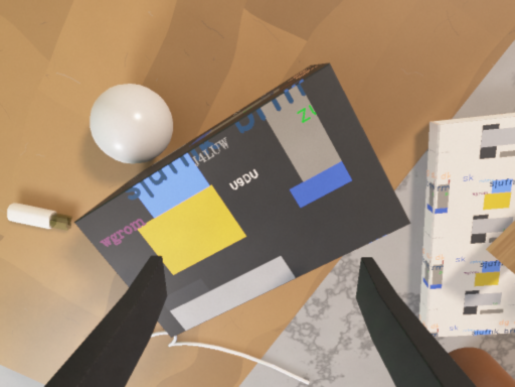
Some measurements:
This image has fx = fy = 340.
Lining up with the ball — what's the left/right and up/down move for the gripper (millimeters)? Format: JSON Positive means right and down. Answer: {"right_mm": -85, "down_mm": -56}
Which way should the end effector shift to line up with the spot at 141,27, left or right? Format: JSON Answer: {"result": "left"}
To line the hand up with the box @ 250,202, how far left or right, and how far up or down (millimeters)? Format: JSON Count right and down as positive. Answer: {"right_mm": -6, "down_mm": -22}
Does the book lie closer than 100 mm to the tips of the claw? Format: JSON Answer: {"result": false}
